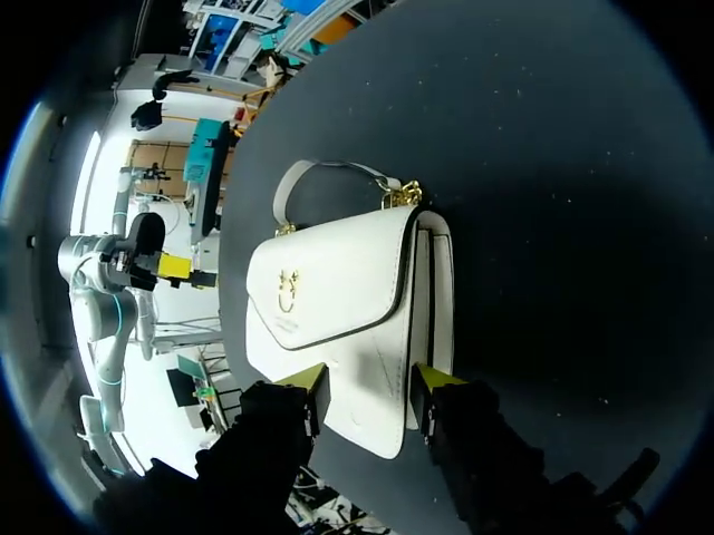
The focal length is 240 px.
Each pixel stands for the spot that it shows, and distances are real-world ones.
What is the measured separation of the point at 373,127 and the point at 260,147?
12.85 inches

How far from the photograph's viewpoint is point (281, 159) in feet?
0.995

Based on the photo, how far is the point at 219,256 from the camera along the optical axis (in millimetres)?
601

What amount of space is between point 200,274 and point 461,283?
1.150 feet

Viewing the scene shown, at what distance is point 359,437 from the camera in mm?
111

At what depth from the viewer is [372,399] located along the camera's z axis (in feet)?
0.355

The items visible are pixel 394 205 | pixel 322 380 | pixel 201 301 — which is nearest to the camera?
pixel 322 380

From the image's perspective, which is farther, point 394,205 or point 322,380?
point 394,205

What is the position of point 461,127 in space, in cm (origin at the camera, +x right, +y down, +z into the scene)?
(6.1, -9.9, 12.6)

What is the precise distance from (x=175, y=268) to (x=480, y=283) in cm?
29.2

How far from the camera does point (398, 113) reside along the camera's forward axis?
0.159 meters

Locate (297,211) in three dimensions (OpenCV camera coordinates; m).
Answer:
(-0.085, -0.077, 0.261)

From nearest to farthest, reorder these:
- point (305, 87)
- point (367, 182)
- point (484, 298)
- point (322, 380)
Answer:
point (322, 380)
point (484, 298)
point (367, 182)
point (305, 87)

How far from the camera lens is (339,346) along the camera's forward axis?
12.4 cm

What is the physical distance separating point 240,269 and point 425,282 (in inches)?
16.58

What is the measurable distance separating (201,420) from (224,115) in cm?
436.3

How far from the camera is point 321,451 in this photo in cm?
24.6

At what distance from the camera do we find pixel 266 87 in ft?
7.282

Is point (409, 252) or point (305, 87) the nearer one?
point (409, 252)

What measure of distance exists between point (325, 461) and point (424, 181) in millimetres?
345

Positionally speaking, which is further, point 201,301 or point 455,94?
point 201,301

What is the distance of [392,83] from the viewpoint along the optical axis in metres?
0.162

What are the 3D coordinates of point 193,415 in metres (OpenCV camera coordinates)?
(-2.523, 1.983, 2.231)
